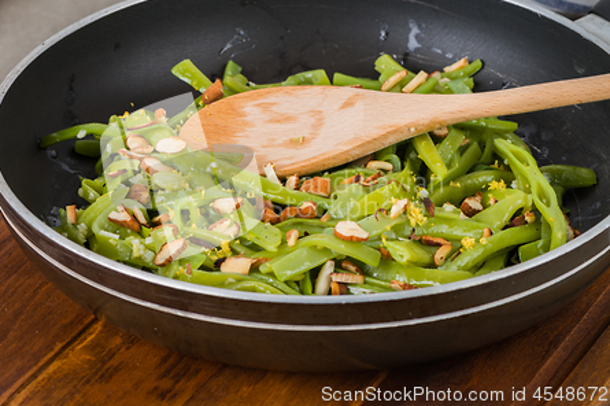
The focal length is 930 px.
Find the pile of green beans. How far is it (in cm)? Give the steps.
Location: (303, 224)
Endpoints: (61, 211), (591, 183)
Size in pixels = √((591 - 61)² + (211 - 183)²) = 531 px
True size ≈ 18.3 cm
Depth = focal length · true size / size in pixels = 930 · 18.3 / 531 = 32.1 cm
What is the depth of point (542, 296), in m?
0.266
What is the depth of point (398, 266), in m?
0.297
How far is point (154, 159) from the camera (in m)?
0.342
